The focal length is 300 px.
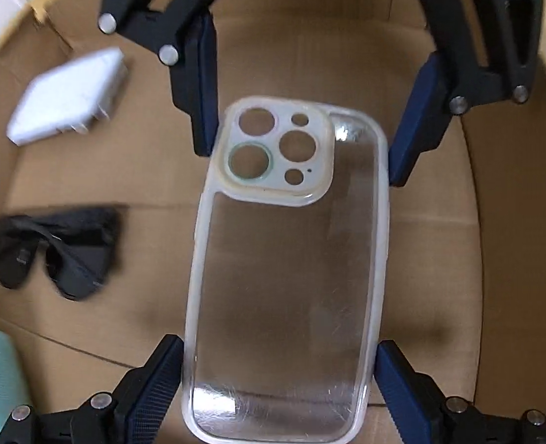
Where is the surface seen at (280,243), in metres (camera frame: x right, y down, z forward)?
(0.003, 0.009, 0.122)

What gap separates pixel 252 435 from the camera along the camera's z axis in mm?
94

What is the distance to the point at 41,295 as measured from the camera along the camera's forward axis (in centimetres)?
13.1

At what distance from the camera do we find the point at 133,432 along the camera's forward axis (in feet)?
0.185

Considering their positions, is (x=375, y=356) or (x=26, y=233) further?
(x=26, y=233)

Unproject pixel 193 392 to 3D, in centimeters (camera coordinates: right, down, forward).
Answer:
(-3.2, 6.6, 10.1)

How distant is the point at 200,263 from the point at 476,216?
124 mm

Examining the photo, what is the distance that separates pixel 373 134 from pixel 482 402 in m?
0.129

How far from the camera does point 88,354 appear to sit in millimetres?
118

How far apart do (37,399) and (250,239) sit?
0.159 meters

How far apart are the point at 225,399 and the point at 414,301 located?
8.6 centimetres

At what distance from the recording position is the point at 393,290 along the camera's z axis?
111 mm

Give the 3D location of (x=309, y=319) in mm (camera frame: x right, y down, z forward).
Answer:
(14, 37, 111)

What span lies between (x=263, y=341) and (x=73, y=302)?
0.102 metres

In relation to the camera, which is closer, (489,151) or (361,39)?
(489,151)

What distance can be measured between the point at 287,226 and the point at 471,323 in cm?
9.1

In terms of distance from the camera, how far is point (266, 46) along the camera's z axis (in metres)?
0.161

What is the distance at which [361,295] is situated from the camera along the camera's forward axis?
0.108m

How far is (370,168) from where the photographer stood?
120 millimetres

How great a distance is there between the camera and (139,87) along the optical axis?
163 millimetres

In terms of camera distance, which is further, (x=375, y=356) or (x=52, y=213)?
(x=52, y=213)
